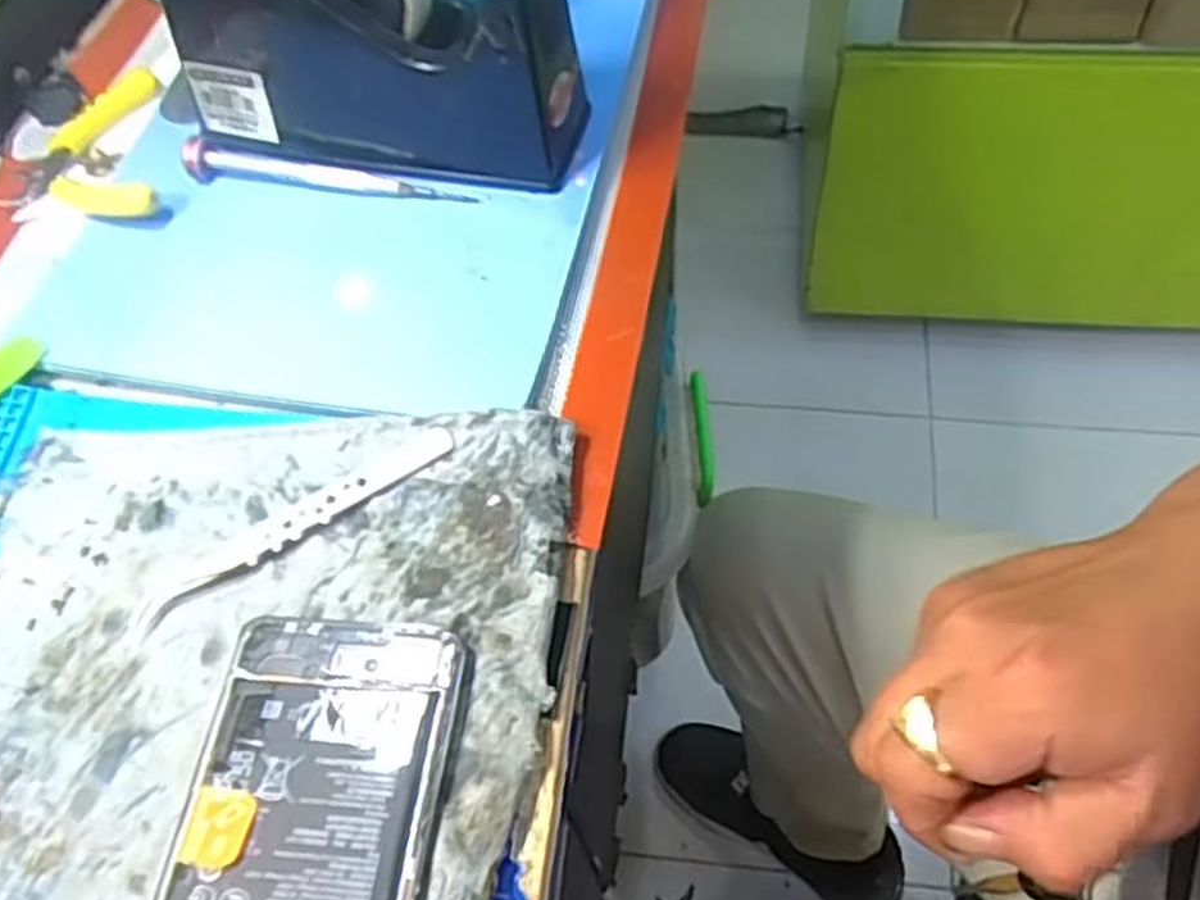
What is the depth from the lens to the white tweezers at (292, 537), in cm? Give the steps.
Edges: (140, 616), (451, 435)
Physical size parallel to the image plane ≈ 12.3 cm
Size in the image = √((451 − 140)² + (616 − 435)²) = 360 px
Focal length ≈ 970 px
Distance = focal length × physical size ÷ size in the image = 970 × 12.3 ÷ 360 = 33.1 cm
